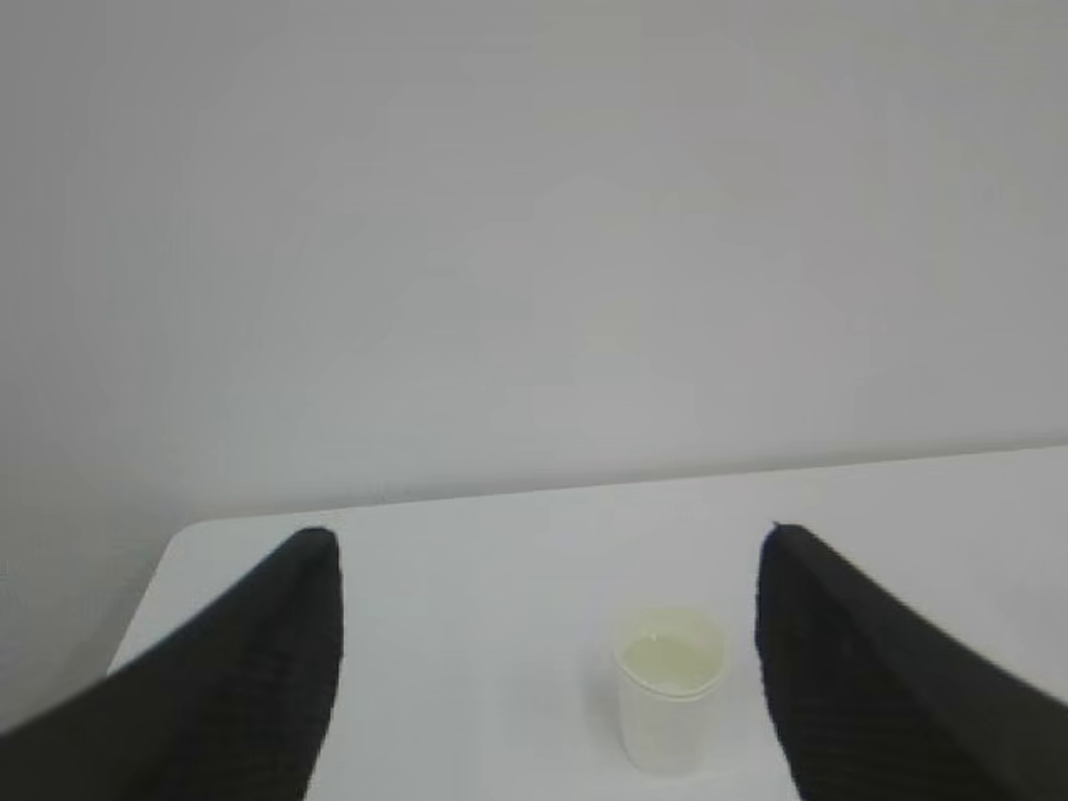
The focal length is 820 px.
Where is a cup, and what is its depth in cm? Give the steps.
Pixel: (670, 649)
Opposite edges: (618, 690), (713, 690)
Span in pixels = 713 − 618 = 95 px
Actual span ≈ 5.6 cm
Distance = focal length × actual span / span in pixels = 820 × 5.6 / 95 = 48.3 cm
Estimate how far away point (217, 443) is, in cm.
73.9
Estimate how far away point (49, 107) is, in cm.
58.2
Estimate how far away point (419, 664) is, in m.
0.593
